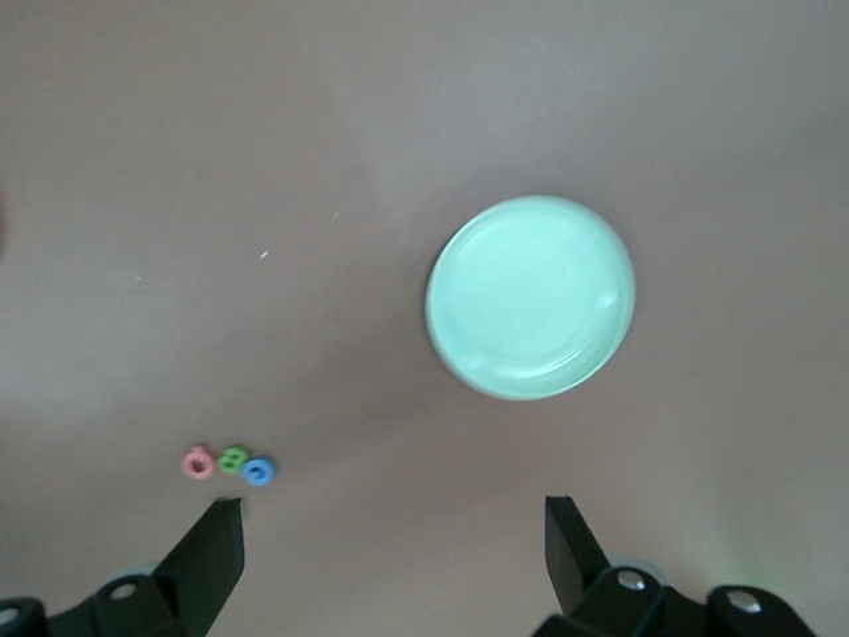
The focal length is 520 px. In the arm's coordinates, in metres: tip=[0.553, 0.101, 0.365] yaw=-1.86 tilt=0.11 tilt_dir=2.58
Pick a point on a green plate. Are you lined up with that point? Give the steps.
Green plate: pixel (528, 304)
Spot straight below the gripper: (423, 299)
Error right in the picture ≈ 0.106 m
Error up in the picture ≈ -0.006 m
Picture right, in the arm's axes = (cos(yaw), sin(yaw)) = (cos(-1.86), sin(-1.86)) = (-0.285, -0.958)
Picture up, in the arm's axes = (-sin(yaw), cos(yaw)) = (0.958, -0.285)
Move = error right × picture right + error up × picture up = 0.106 × (-0.285, -0.958) + (-0.006) × (0.958, -0.285) = (-0.036, -0.100) m
New position = tip + move = (0.553, 0.101) + (-0.036, -0.100) = (0.517, 0.001) m
Length of the move = √((-0.036)² + (-0.100)²) = 0.106 m
Lined up (within 0.02 m)? 0.106 ≥ 0.02, so no
